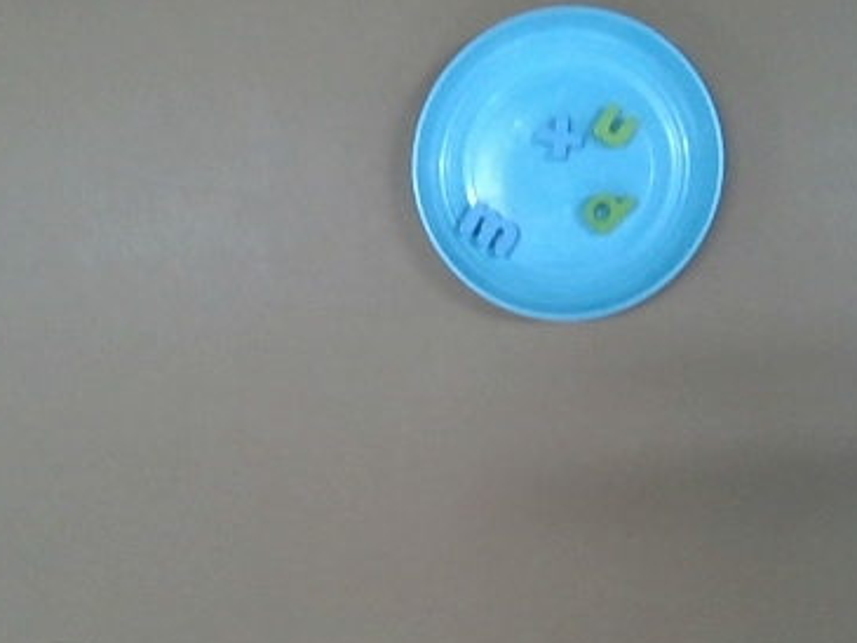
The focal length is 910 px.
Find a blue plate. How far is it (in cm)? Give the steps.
Position in the image: (569, 137)
Opposite edges: (568, 8), (568, 320)
Apparent size = 320 - 8 = 312 px
Actual size ~ 20.0 cm
Depth = focal length * actual size / apparent size = 910 * 20.0 / 312 = 58.3 cm
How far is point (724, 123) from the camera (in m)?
0.601
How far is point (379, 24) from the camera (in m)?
0.611
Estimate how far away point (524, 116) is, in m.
0.604
